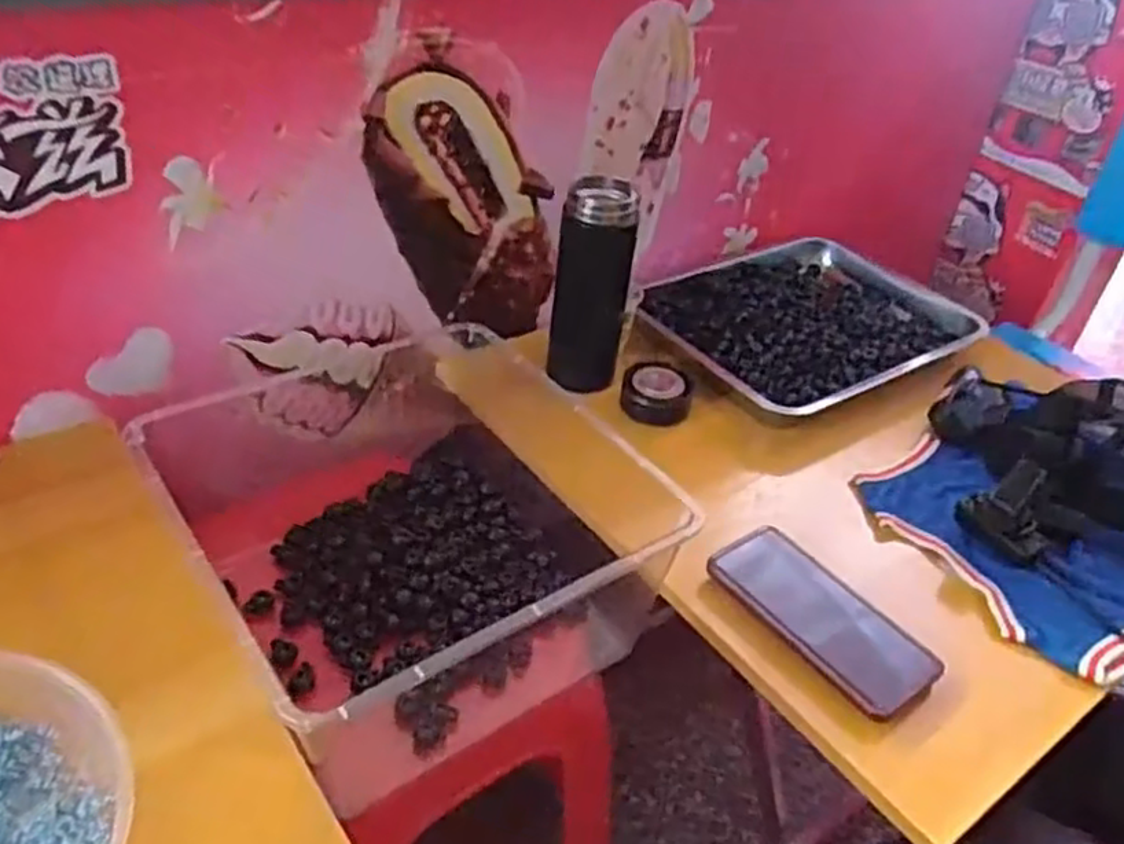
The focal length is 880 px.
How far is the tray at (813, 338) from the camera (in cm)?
97.3
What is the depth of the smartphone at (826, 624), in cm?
64.5
